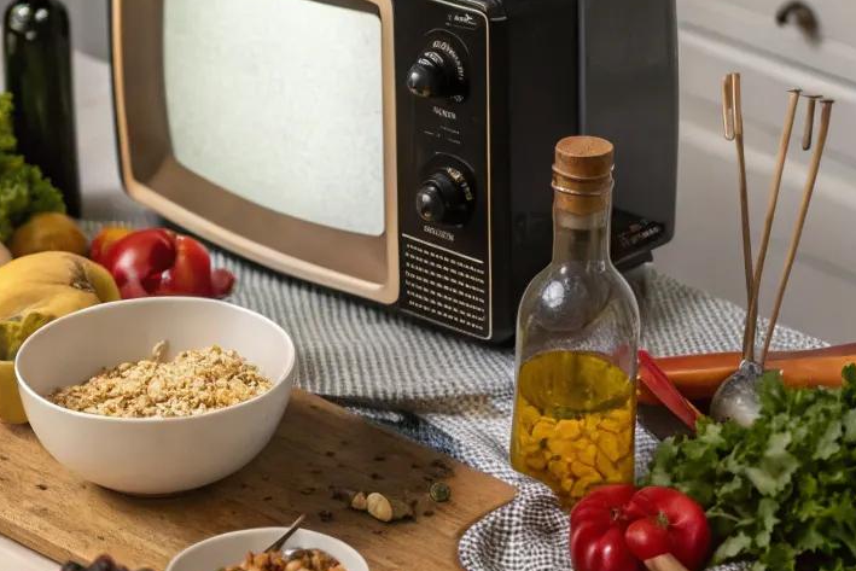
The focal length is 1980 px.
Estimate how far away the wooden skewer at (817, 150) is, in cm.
125.1
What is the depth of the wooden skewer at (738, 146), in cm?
126.4
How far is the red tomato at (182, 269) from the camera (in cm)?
152.1
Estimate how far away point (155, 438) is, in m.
1.25
